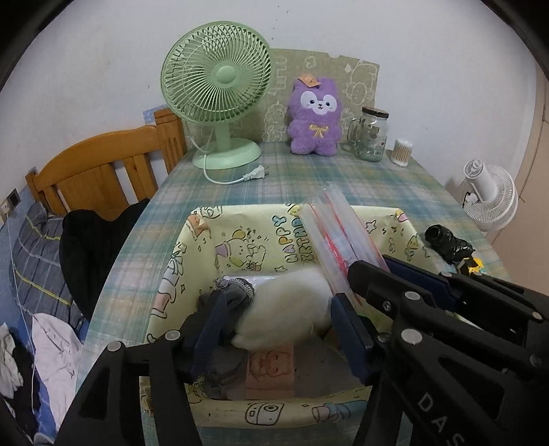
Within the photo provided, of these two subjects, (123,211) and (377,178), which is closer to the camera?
(377,178)

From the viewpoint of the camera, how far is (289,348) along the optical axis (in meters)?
0.165

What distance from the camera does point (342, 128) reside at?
0.541m

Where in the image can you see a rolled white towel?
[288,305]

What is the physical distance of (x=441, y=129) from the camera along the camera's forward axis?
50.3 centimetres

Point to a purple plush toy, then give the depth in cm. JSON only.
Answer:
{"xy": [314, 117], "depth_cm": 43.6}

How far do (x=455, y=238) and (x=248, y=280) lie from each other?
317 mm

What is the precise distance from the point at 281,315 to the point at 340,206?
0.308ft

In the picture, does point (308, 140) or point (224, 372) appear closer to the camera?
point (224, 372)

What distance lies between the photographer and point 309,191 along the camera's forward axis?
374 millimetres

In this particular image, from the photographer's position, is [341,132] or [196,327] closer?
[196,327]

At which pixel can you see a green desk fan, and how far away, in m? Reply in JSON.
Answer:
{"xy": [220, 93], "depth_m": 0.293}

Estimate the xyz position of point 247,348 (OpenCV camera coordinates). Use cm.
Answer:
(-2.5, 9.2, 16.3)

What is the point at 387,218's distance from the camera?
177mm

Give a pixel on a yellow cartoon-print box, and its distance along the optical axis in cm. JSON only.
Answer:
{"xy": [240, 223], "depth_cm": 17.8}

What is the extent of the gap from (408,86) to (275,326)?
72.3 centimetres

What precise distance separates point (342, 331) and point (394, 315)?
0.079 feet

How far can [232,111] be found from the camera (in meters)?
0.344

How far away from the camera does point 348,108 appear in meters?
0.497

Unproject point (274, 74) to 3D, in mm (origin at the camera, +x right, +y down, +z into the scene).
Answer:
(-7, -436, 431)

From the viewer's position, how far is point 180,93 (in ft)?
0.887
